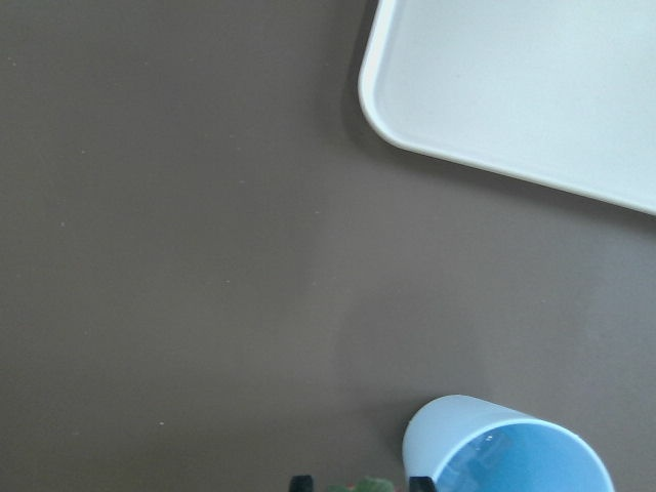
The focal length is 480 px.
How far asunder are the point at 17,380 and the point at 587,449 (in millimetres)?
267

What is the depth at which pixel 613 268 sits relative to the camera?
0.891ft

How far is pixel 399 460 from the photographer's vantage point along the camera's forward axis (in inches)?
10.09

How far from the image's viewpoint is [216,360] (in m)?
0.254

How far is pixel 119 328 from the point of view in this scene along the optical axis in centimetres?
25.1

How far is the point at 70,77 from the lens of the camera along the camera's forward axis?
25.7cm

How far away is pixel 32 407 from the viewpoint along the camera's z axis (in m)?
0.246

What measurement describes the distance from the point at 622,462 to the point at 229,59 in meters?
0.314

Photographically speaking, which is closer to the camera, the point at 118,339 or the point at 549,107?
the point at 118,339

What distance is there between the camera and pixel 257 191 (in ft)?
0.855

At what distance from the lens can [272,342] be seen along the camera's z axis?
25.6cm

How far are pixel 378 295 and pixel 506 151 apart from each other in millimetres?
110

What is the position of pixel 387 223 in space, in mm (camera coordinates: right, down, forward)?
(33, -14, 264)

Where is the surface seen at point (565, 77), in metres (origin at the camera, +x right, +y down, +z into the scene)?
(0.137, -0.099, 0.275)

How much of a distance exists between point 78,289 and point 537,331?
9.85 inches

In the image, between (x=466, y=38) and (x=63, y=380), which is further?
(x=466, y=38)

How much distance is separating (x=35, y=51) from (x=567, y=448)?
1.061ft

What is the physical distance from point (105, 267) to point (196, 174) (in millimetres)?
69

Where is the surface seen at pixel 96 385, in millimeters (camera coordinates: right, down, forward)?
(-121, 72, 249)

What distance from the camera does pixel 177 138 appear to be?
0.851 ft

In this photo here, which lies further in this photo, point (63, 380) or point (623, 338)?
point (623, 338)
